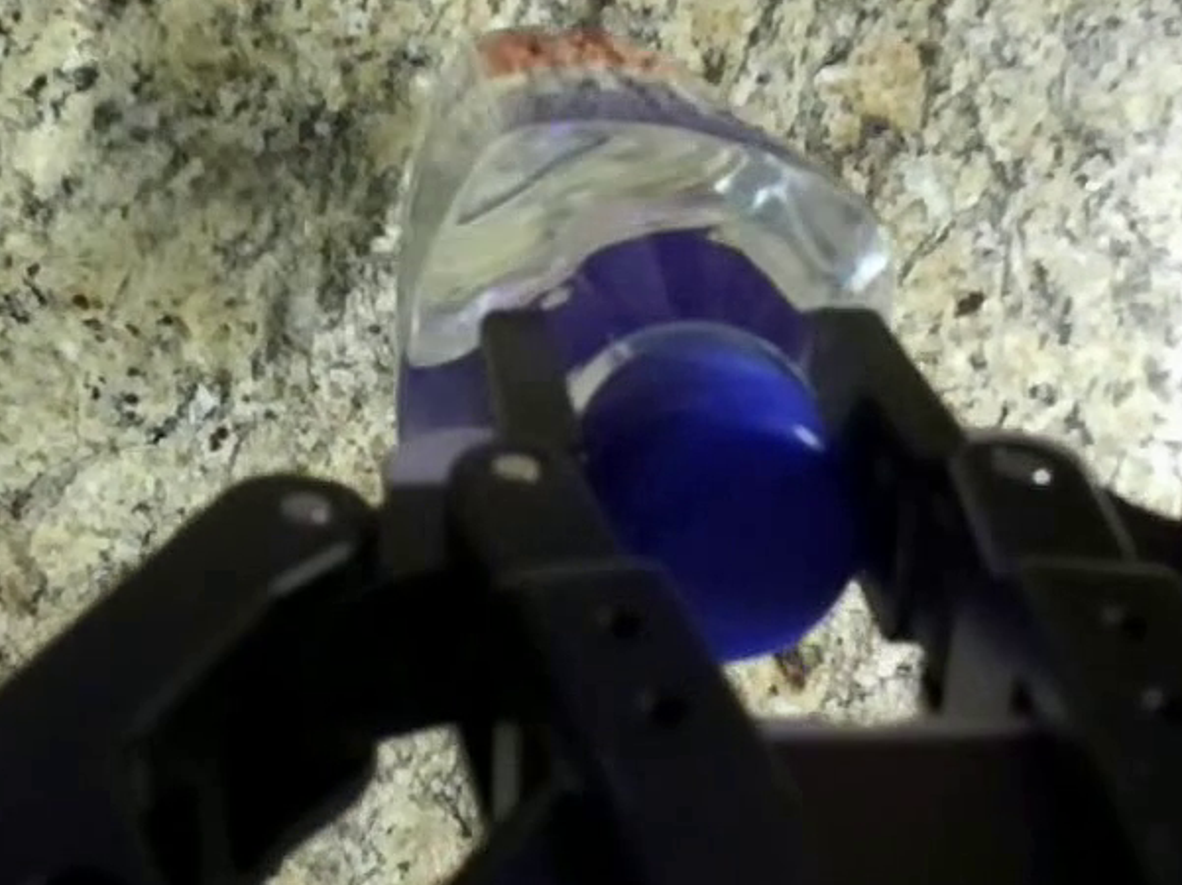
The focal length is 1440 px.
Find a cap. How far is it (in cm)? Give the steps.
Position in the image: (720, 496)
Edge pixels: (631, 357), (828, 606)
Size in the image = √((828 - 631)² + (606 - 357)²) = 318 px
Actual size ≈ 3.3 cm
Depth = focal length · actual size / size in the image = 1440 · 3.3 / 318 = 14.9 cm
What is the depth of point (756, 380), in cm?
15.1
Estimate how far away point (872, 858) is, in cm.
8.4
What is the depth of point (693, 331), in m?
0.161
